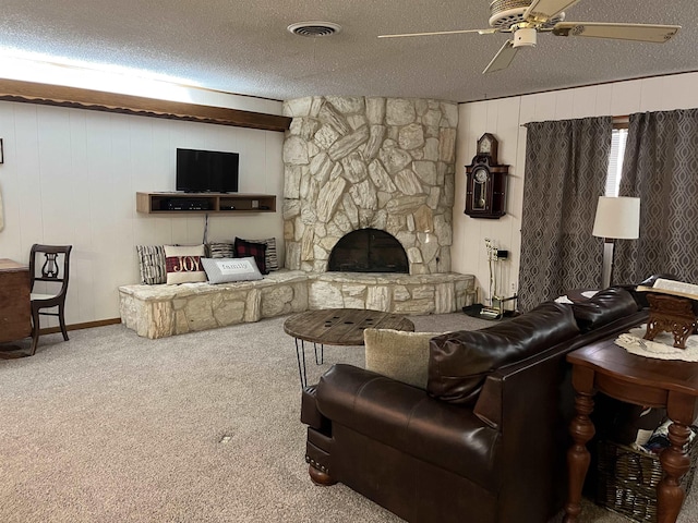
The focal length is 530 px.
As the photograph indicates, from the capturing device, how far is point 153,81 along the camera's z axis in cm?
532

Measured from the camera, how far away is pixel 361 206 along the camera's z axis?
6.36 m

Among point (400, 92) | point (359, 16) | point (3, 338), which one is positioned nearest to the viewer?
point (359, 16)

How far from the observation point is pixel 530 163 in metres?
5.64

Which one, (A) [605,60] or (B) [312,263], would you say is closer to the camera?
(A) [605,60]

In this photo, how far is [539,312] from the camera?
2297 millimetres

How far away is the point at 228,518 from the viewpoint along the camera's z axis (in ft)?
7.48

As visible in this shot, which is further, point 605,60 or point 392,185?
point 392,185

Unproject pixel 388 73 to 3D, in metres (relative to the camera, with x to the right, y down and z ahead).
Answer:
(0.36, -1.70, 4.82)

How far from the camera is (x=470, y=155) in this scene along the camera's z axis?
6.41m

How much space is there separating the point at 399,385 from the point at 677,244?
3.64 m

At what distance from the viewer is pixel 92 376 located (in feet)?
12.9

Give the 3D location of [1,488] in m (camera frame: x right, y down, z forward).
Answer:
(-1.61, 1.06, 2.47)

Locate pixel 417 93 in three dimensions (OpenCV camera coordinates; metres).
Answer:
(0.74, -1.84, 5.81)

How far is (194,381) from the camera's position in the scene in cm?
387

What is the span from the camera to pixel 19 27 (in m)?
3.58

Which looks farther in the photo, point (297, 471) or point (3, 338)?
point (3, 338)

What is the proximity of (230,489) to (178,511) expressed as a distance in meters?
0.26

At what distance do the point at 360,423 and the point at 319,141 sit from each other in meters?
4.55

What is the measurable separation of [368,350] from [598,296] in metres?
1.28

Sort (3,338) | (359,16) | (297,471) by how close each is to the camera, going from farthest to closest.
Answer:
(3,338) → (359,16) → (297,471)

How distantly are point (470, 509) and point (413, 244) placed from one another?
4.69m

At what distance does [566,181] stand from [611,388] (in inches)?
148
